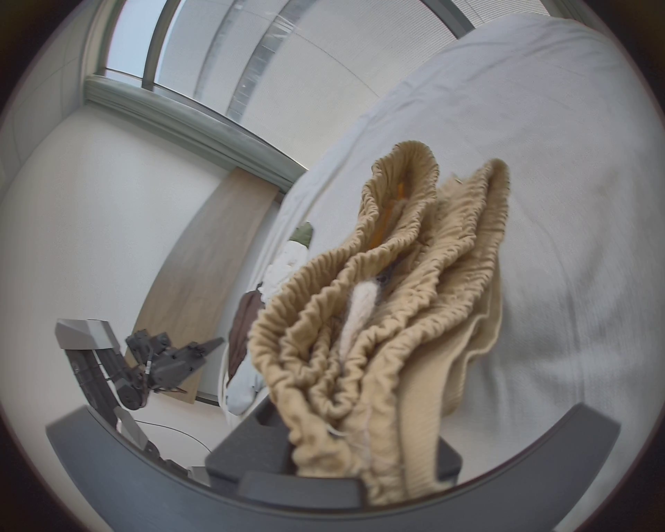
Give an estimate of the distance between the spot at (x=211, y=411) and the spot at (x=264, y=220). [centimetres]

122.1 cm.

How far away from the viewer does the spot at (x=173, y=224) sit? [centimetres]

85.8 cm.

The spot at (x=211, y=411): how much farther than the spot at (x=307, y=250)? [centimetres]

14.6 cm.

